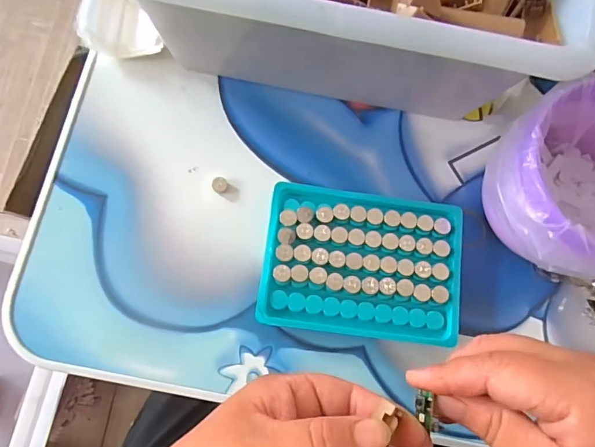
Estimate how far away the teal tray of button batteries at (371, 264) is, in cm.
29.4
